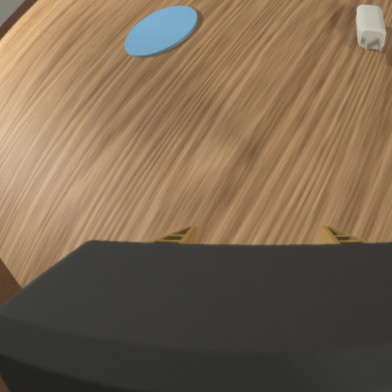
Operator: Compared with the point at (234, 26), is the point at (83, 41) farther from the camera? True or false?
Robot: True.
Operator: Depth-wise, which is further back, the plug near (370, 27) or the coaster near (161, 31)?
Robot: The coaster.
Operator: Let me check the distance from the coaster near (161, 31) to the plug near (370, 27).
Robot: 23.1cm.
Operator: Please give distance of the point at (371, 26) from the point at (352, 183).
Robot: 14.7cm.
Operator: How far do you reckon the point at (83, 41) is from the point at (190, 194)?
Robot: 32.7cm.
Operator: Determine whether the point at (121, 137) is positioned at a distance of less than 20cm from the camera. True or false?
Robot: False.
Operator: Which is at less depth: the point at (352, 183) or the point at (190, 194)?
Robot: The point at (352, 183).
